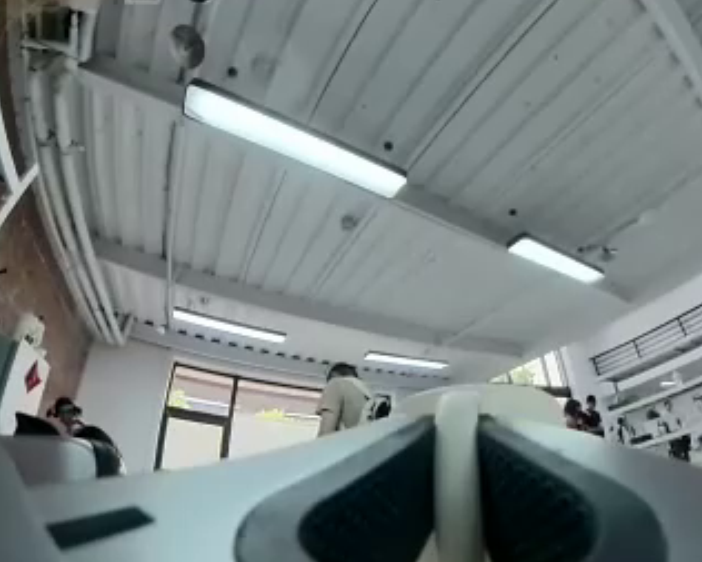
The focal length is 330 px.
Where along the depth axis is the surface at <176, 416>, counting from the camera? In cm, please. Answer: approximately 472.9 centimetres
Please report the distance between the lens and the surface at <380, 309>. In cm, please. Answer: approximately 398.0 centimetres
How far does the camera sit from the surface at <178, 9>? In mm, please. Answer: approximately 1494 millimetres
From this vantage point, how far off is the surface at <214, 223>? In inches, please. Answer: approximately 115.2 inches
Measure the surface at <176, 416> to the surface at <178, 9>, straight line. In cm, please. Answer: approximately 487.6 centimetres
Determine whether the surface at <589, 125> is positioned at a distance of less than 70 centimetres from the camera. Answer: nope
